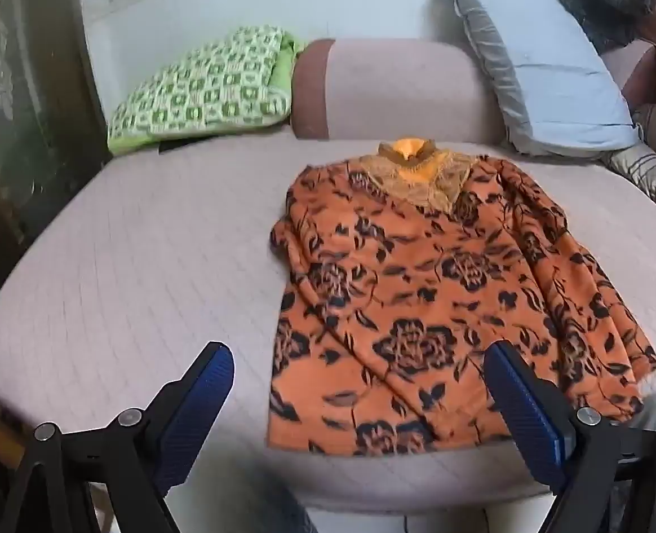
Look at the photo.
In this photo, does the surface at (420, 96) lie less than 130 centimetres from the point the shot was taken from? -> Yes.
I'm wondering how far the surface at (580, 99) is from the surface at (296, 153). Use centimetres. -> ~68.9 centimetres.
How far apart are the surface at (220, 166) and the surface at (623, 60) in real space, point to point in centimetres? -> ~112.2 centimetres.
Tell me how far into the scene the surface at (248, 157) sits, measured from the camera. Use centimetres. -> ~80.3 centimetres.
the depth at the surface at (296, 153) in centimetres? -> ~79.1 centimetres.
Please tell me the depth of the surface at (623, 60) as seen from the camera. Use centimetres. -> ~55.5 centimetres.
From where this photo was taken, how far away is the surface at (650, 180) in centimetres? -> ~50.7 centimetres.
